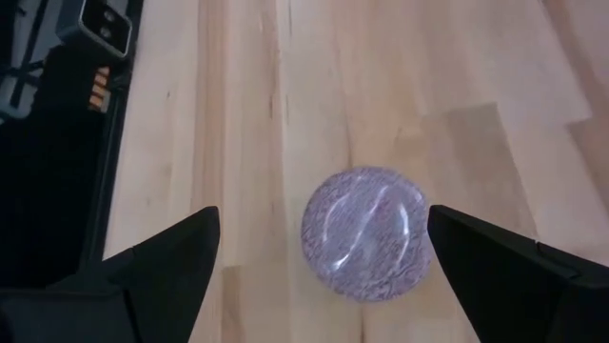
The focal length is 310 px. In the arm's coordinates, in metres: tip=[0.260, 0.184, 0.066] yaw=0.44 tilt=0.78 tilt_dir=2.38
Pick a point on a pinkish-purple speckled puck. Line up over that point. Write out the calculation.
Pinkish-purple speckled puck: pixel (366, 233)
Where the gripper would land: (353, 237)
Error right in the picture: about 0.006 m
Error up in the picture: about 0.001 m
Picture right, in the arm's axes = (cos(yaw), sin(yaw)) = (cos(0.44), sin(0.44)) = (0.905, 0.426)
Picture up, in the arm's axes = (-sin(yaw), cos(yaw)) = (-0.426, 0.905)
Move = error right * picture right + error up * picture up = 0.006 * (0.905, 0.426) + 0.001 * (-0.426, 0.905) = (0.005, 0.003) m
Goal = tip + move = (0.260, 0.184) + (0.005, 0.003) = (0.265, 0.187) m
Distance to move = sqrt(0.005^2 + 0.003^2) = 0.006 m
Lined up already (within 0.02 m)? 0.006 < 0.02, so yes
